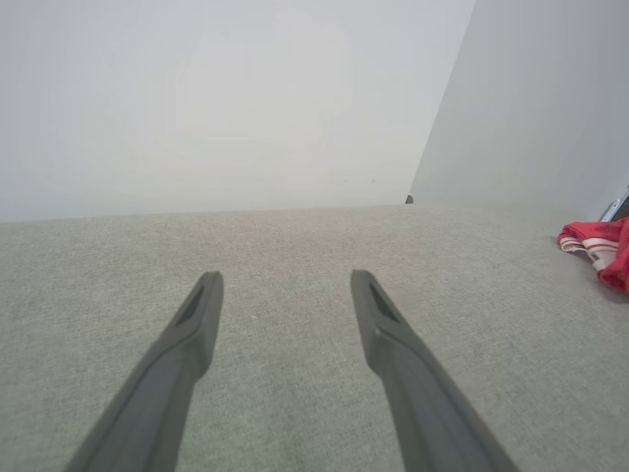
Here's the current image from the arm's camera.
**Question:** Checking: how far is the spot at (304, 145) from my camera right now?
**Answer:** 567 mm.

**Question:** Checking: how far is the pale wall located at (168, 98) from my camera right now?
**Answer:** 440 mm.

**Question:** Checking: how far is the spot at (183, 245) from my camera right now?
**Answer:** 262 mm.

